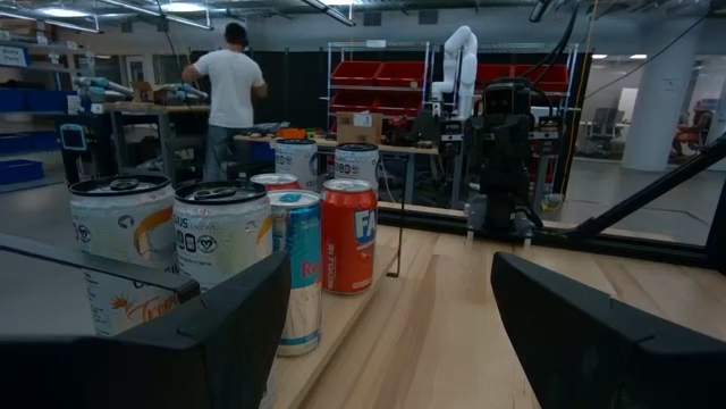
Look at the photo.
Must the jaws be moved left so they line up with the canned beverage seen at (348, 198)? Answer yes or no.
Yes

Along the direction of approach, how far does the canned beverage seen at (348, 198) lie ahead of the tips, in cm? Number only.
26.6

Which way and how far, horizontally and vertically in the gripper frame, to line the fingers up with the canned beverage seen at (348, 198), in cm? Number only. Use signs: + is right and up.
-2.9, -6.5

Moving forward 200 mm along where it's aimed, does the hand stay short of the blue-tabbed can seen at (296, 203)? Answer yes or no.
No

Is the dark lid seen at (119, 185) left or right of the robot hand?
left

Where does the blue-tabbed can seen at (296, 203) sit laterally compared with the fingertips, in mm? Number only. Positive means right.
-64

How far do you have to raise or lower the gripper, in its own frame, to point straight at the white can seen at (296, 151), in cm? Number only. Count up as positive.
-4.0

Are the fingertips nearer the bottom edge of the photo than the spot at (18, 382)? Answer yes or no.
No

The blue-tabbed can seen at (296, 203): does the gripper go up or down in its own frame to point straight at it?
down

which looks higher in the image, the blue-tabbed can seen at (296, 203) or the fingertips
The blue-tabbed can seen at (296, 203)

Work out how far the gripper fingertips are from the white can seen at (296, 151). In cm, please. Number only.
39.7

